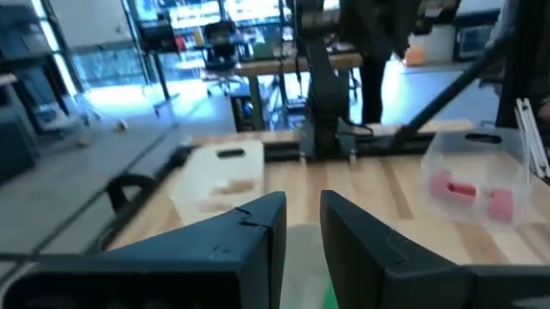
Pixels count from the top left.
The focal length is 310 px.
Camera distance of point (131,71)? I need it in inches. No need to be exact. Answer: 180 in
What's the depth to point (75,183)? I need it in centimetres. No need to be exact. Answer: 262 cm
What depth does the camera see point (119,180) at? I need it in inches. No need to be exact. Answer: 25 in
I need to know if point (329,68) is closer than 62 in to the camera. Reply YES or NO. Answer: YES
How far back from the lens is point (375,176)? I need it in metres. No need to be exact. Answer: 0.61 m
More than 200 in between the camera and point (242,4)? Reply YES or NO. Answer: NO
